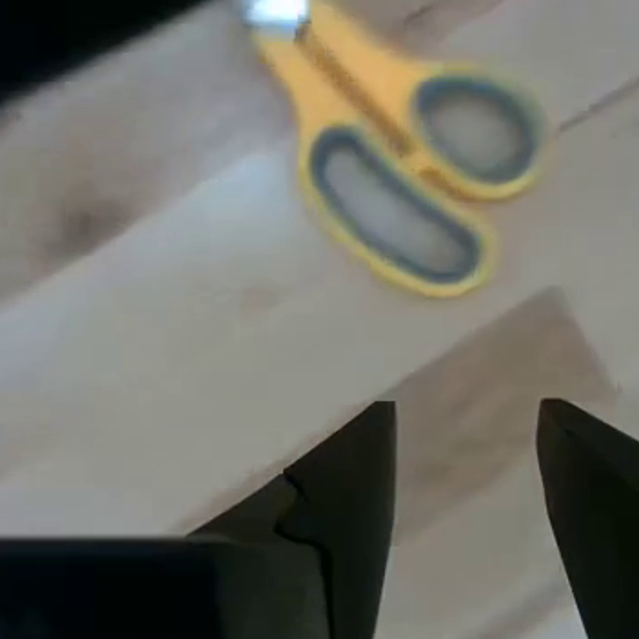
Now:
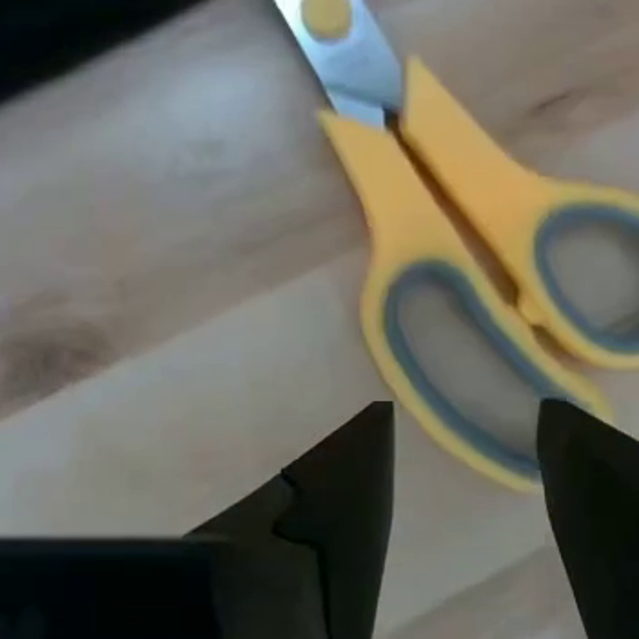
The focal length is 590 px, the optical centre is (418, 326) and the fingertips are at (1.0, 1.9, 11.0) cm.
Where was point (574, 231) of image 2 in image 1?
[448, 100]
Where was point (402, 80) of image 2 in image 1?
[306, 4]
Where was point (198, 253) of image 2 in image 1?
[182, 141]
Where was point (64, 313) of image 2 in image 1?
[95, 189]
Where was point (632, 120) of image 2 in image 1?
[479, 16]
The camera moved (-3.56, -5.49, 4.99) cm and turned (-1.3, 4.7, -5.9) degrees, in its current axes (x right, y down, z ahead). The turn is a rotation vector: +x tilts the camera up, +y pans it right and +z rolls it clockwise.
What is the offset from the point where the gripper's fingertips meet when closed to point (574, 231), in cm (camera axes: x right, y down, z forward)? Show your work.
Same point in image 1: (448, 100)
Lens distortion: small
Without the rotation = (448, 100) rotated by (1.3, -4.7, 5.9) degrees = (424, 87)
Parallax in x = 424 - 574 = -150 px
Pixels from centre = 424 - 418 = 6 px
Depth = (focal length * move right - pixels from centre * move ahead) / parallax = (590 * (-3.56) - 6 * 4.99) / (-150) = (-2100.4 - 29.94) / (-150) = -2130.34 / (-150) = 14.2 cm
Right of the camera = (x - centre x) * depth / focal length = (574 - 418) * 14.2 / 590 = 3.8 cm
Down from the camera = (y - centre y) * depth / focal length = (231 - 326) * 14.2 / 590 = -2.3 cm
Offset = (right, down, depth) - fingertips = (3.8, -2.3, 14.2) - (1.0, 1.9, 11.0) = (2.8, -4.2, 3.2) cm
Is that point where the fingertips would close? no
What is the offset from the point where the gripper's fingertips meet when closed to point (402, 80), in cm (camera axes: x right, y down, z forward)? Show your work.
Same point in image 1: (306, 4)
Lens distortion: small
Without the rotation = (306, 4) rotated by (1.3, -4.7, 5.9) degrees = (289, -32)
Parallax in x = 289 - 402 = -113 px
Pixels from centre = 289 - 418 = -129 px
Depth = (focal length * move right - pixels from centre * move ahead) / parallax = (590 * (-3.56) - (-129) * 4.99) / (-113) = (-2100.4 - (-643.71)) / (-113) = -1456.69 / (-113) = 12.9 cm
Right of the camera = (x - centre x) * depth / focal length = (402 - 418) * 12.9 / 590 = -0.3 cm
Down from the camera = (y - centre y) * depth / focal length = (80 - 326) * 12.9 / 590 = -5.4 cm
Offset = (right, down, depth) - fingertips = (-0.3, -5.4, 12.9) - (1.0, 1.9, 11.0) = (-1.3, -7.3, 1.9) cm
Is that point where the fingertips would close? no
